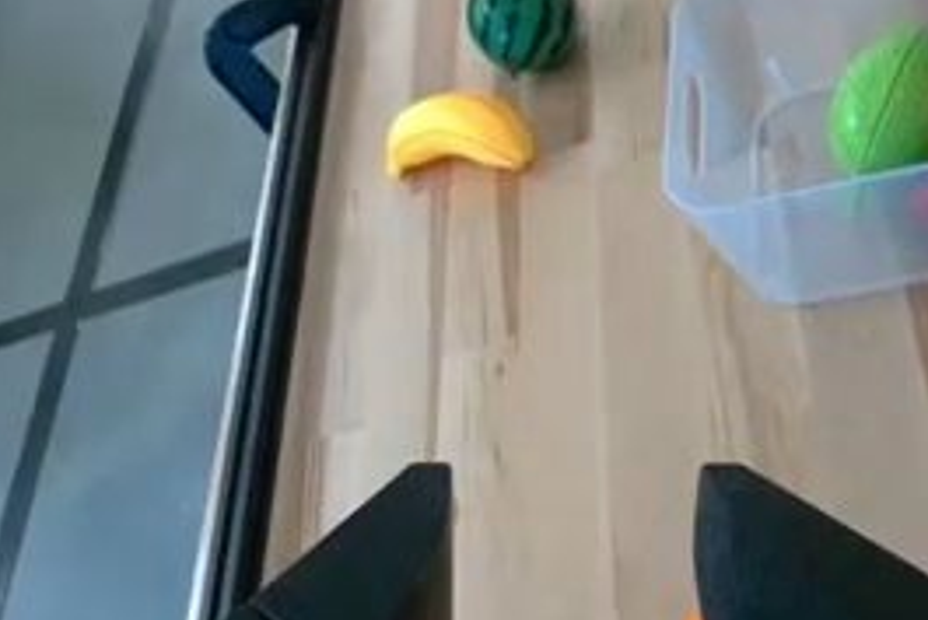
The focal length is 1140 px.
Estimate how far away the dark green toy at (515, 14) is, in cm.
61.7
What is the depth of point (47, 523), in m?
2.010
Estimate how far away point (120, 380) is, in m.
2.128
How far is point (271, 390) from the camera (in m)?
0.614
